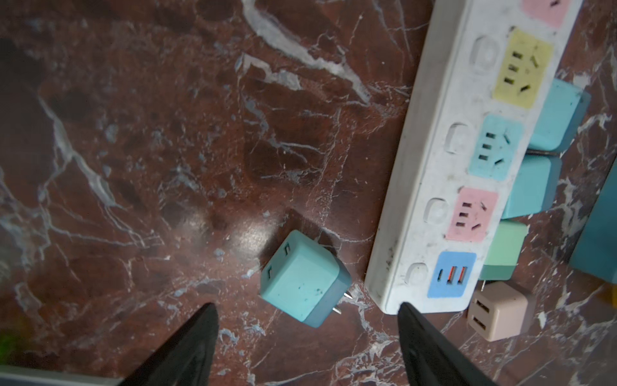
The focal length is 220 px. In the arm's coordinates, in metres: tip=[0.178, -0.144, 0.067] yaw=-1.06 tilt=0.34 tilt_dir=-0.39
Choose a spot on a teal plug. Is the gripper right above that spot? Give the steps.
Teal plug: pixel (305, 276)
Where the gripper would land: (292, 269)
Offset right in the image ≈ 0.009 m
Offset up in the image ≈ -0.005 m
Image right, in the arm's axes = (cos(yaw), sin(yaw)) = (cos(-1.06), sin(-1.06)) = (0.489, -0.872)
Image up, in the arm's axes = (-sin(yaw), cos(yaw)) = (0.872, 0.489)
Move = offset right × image right + offset up × image up = 0.009 × (0.489, -0.872) + (-0.005) × (0.872, 0.489) = (0.000, -0.010) m
Goal = tip + move = (0.178, -0.144) + (0.000, -0.010) = (0.178, -0.154) m
Length of the move = √(0.000² + (-0.010)²) = 0.010 m
Lined up (within 0.02 m)? 0.010 < 0.02, so yes
